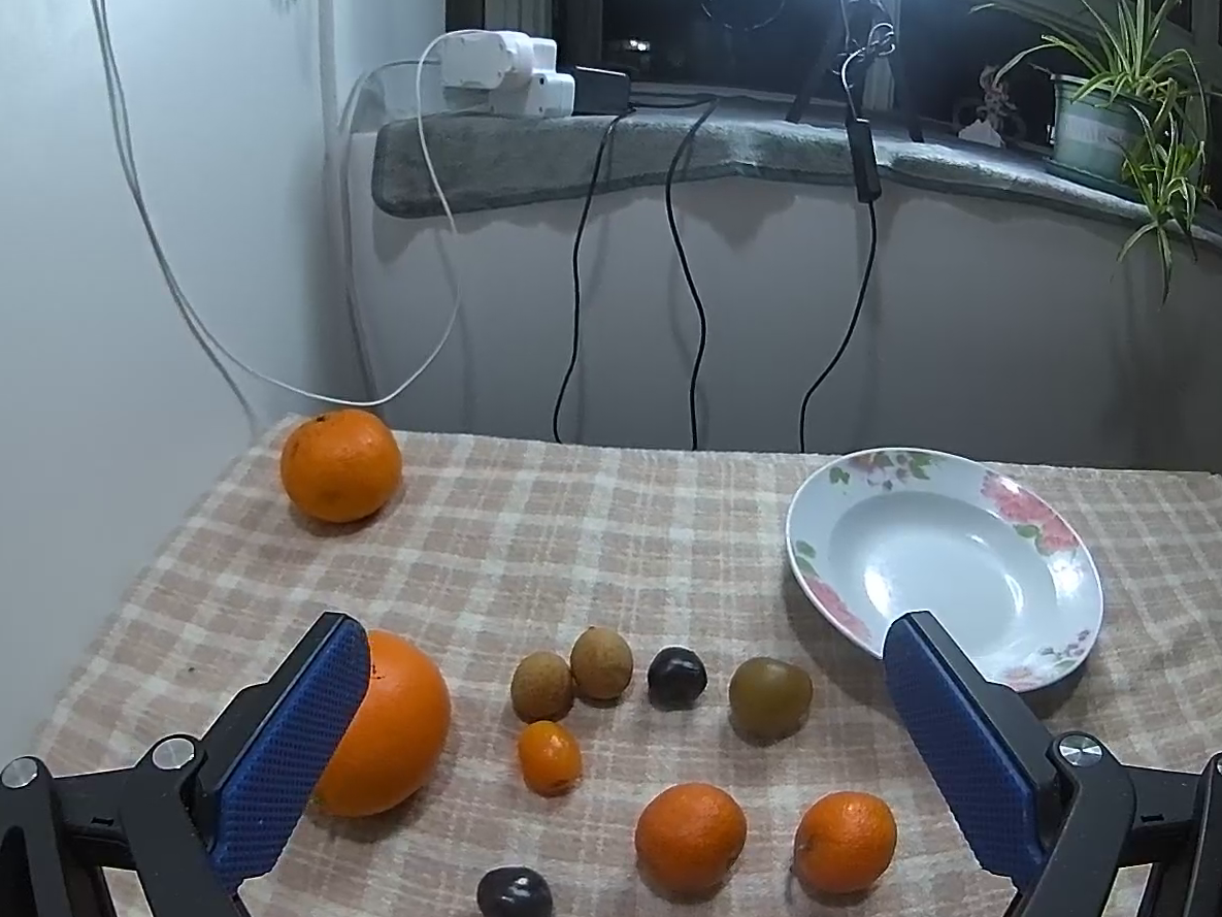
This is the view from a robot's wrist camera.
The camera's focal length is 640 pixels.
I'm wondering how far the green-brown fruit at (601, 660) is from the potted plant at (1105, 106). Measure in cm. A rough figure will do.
approx. 68 centimeters

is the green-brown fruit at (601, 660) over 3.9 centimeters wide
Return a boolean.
false

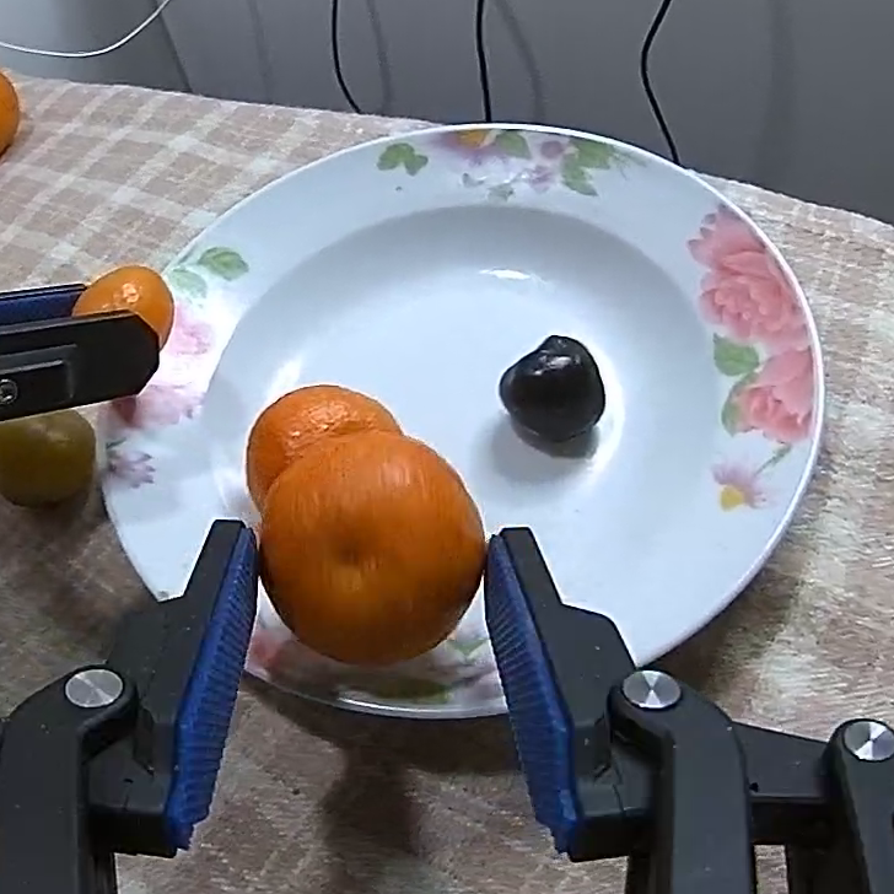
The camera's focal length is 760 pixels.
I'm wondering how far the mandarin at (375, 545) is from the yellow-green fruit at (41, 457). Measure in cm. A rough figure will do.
approx. 13 centimeters

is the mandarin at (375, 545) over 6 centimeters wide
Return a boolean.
false

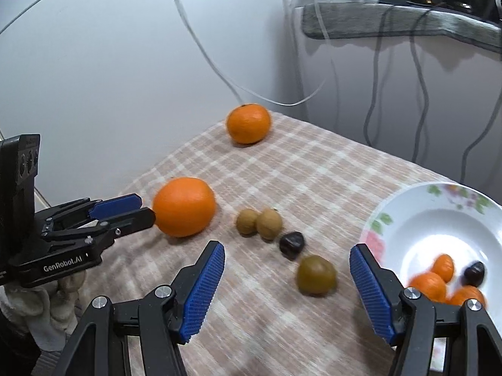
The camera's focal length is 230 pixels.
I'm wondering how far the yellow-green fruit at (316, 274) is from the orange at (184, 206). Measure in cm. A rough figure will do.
approx. 15 centimeters

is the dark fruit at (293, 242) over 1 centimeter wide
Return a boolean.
true

